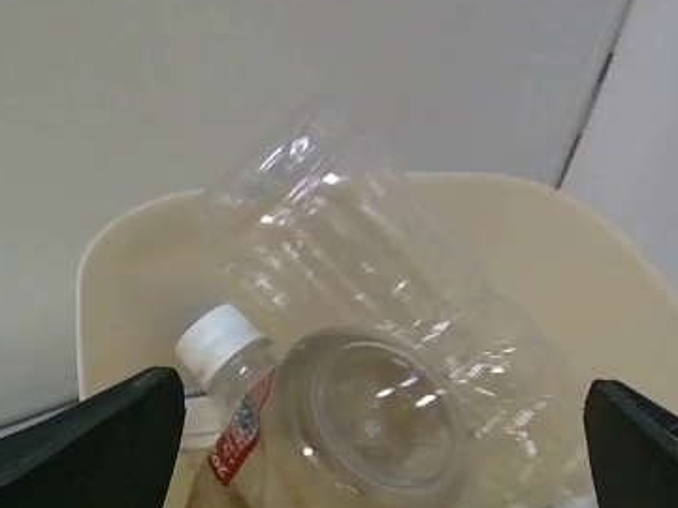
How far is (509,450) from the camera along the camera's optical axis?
1.015 ft

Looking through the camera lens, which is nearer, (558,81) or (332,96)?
(332,96)

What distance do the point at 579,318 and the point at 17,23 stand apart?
283 millimetres

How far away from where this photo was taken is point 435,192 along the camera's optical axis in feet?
1.030

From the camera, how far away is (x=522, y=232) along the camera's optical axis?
1.043 feet

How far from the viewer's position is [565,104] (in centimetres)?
61.0

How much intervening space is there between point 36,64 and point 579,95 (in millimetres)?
420

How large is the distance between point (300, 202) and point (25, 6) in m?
0.166

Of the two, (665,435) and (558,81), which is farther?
(558,81)

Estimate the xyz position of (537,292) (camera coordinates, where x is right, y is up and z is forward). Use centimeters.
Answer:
(8.8, -1.7, 32.0)

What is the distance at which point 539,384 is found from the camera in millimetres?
315

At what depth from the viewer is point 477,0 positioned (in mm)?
493

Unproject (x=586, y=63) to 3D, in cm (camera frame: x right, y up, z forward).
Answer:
(20.0, 15.3, 59.0)

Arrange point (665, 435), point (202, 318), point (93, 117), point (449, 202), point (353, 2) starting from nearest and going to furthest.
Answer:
point (665, 435) → point (202, 318) → point (449, 202) → point (93, 117) → point (353, 2)

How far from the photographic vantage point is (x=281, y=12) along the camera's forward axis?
1.394 ft

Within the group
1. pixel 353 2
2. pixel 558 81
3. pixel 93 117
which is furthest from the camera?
pixel 558 81

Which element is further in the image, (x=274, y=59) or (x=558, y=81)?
(x=558, y=81)

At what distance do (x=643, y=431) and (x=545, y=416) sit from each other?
0.210 metres

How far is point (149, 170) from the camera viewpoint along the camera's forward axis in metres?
0.445

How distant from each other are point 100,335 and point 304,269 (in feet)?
0.304

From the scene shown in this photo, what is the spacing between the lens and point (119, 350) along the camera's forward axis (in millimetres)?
250

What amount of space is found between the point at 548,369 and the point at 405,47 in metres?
0.257

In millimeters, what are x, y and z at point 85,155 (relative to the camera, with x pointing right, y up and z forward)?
(-135, 52, 417)
